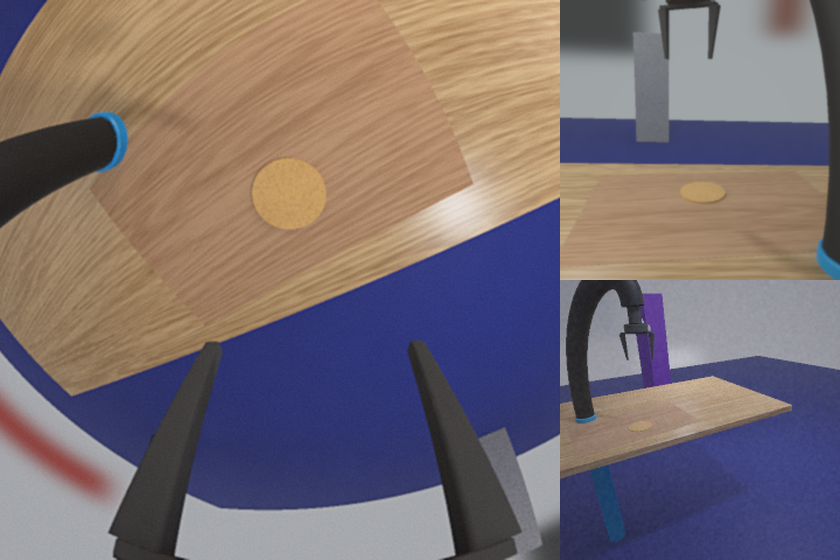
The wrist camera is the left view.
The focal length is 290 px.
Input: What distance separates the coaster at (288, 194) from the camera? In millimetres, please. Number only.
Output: 355
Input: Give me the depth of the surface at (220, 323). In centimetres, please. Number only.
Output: 49.4
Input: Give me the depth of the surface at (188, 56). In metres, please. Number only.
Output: 0.272
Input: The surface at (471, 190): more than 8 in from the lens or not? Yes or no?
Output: yes
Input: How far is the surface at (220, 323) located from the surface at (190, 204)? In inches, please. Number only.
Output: 8.4
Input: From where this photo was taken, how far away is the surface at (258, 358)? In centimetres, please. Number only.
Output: 162.2
